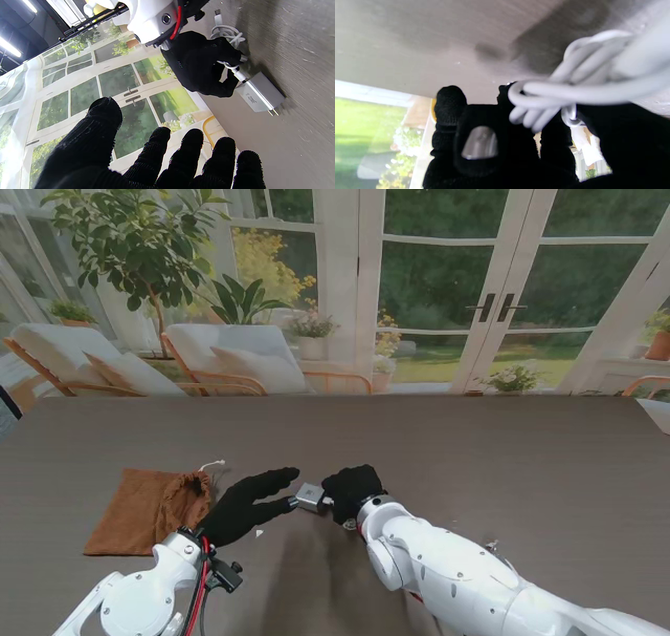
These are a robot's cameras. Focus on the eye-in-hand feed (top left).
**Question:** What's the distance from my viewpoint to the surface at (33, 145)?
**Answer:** About 60.6 centimeters.

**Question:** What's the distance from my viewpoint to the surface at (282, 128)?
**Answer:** About 24.5 centimeters.

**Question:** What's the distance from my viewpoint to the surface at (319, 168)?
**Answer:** About 20.6 centimeters.

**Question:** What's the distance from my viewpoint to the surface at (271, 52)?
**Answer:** About 20.0 centimeters.

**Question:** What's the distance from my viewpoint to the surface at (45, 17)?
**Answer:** About 353.8 centimeters.

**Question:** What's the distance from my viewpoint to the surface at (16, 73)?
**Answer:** About 99.1 centimeters.

